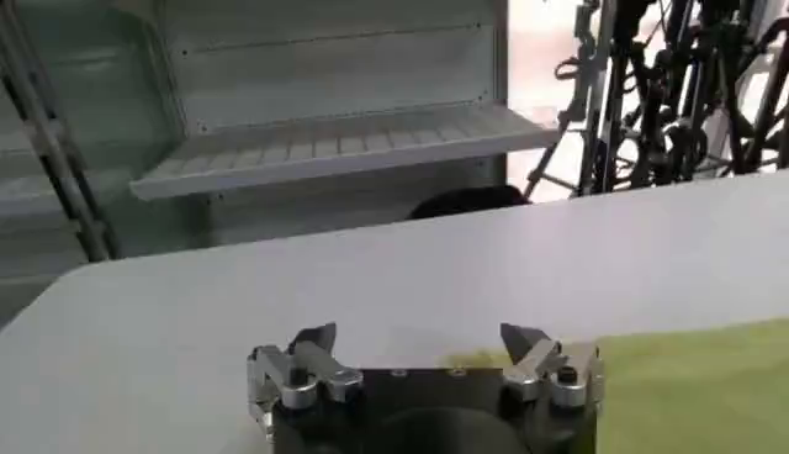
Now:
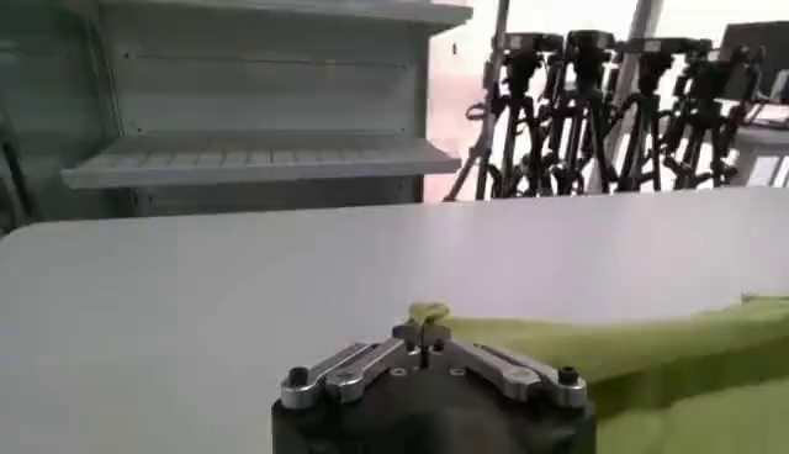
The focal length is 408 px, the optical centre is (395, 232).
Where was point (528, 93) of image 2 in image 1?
[637, 38]
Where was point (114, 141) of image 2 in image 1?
[180, 143]
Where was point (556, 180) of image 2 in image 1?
[672, 142]
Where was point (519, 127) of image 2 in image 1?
[628, 84]
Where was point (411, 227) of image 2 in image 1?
[538, 243]
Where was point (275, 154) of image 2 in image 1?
[342, 143]
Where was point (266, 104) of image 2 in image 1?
[329, 86]
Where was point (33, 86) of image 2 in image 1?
[94, 97]
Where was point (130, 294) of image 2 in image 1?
[175, 383]
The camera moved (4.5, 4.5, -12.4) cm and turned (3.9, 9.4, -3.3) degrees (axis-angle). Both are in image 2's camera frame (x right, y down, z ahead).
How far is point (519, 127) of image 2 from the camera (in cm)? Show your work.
In image 1: (628, 84)
Lens distortion: small
With the camera's turn undone = (628, 84) rotated by (-3.9, -9.4, 3.3) degrees = (549, 135)
Parallax in x = 549 − 519 = 30 px
Pixels from centre = 549 − 395 = 154 px
Depth = (focal length × move right − pixels from centre × move ahead) / parallax = (408 × 4.5 − 154 × (-12.4)) / 30 = (1836 − (-1909.6)) / 30 = 3745.6 / 30 = 124.9 cm
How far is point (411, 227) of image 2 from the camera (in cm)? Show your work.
In image 1: (538, 243)
Lens distortion: small
With the camera's turn undone = (538, 243) rotated by (-3.9, -9.4, 3.3) degrees = (465, 276)
Parallax in x = 465 − 411 = 54 px
Pixels from centre = 465 − 395 = 70 px
Depth = (focal length × move right − pixels from centre × move ahead) / parallax = (408 × 4.5 − 70 × (-12.4)) / 54 = (1836 − (-868)) / 54 = 2704 / 54 = 50.1 cm
